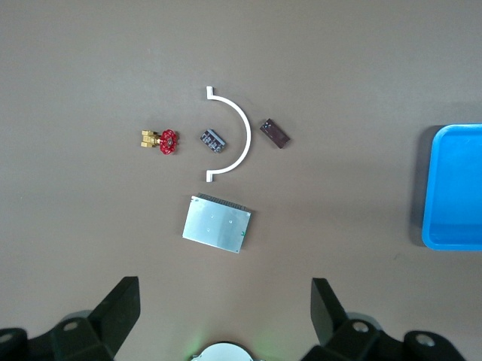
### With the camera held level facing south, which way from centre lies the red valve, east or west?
east

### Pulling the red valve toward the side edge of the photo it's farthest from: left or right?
right

